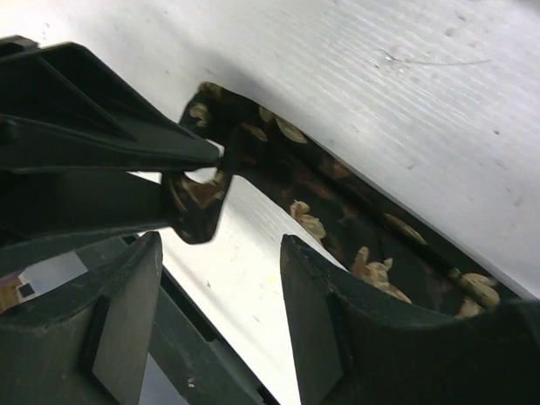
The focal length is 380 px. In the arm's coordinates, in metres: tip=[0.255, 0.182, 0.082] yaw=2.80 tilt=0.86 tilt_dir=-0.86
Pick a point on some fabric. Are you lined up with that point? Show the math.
Fabric: at (391, 250)
Spot straight below the gripper: (312, 189)
Error right in the picture: about 0.043 m
Error up in the picture: about -0.017 m
Picture right, in the arm's axes = (cos(yaw), sin(yaw)) = (cos(2.80), sin(2.80)) = (-0.942, 0.335)
Picture up, in the arm's axes = (-sin(yaw), cos(yaw)) = (-0.335, -0.942)
Move = error right * picture right + error up * picture up = 0.043 * (-0.942, 0.335) + (-0.017) * (-0.335, -0.942) = (-0.035, 0.030) m
Target = tip + move = (0.255, 0.182) + (-0.035, 0.030) = (0.220, 0.212) m
Length of the move = sqrt((-0.035)^2 + 0.030^2) = 0.046 m
Lined up (within 0.02 m)? 0.046 >= 0.02, so no
